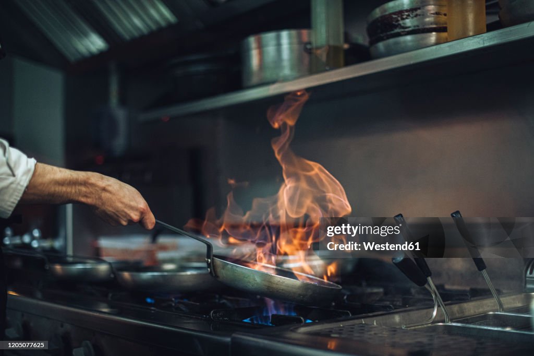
(1) Estimate the distance from the camera to the frying pan near column 265, row 277. I need it in metres. Round it.
Solution: 1.9 metres.
(2) Compared with point column 346, row 227, is point column 291, row 292 closer to the camera? Yes or no?
Solution: Yes.
(3) Distance of point column 465, row 119 from the lens? I need it in metres. Round it.
Solution: 2.4 metres.
(4) Checking: how far is point column 334, row 181 from my camera right now? I need it in metres. Round it.
Solution: 2.8 metres.
(5) Judging from the image, how far is the frying pan near column 265, row 277 from point column 465, row 119? I need it in metres. Round it.
Solution: 0.8 metres.
